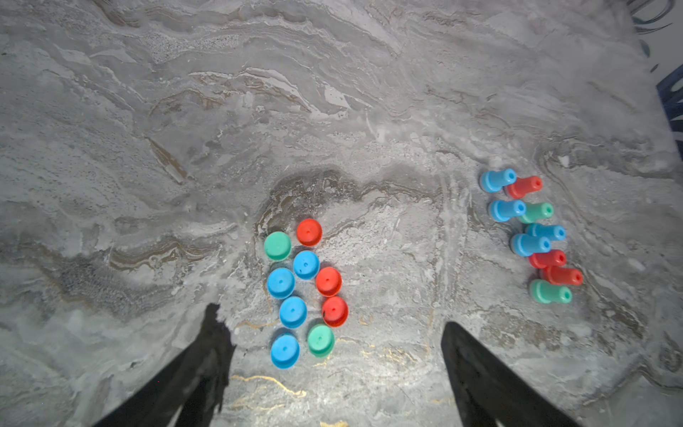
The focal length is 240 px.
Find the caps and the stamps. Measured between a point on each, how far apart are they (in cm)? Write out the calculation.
Caps: pixel (293, 312), depth ≈ 22.6 cm
Stamps: pixel (530, 243), depth ≈ 28.4 cm
Difference across the image ≈ 27.6 cm
Depth difference = 28.4 - 22.6 = 5.8 cm
Total distance = sqrt(difference across the image^2 + depth difference^2) = sqrt(27.6^2 + 5.8^2) = 28.2 cm
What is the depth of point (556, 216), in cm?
33.1
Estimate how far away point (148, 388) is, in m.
0.064
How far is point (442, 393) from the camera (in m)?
0.251
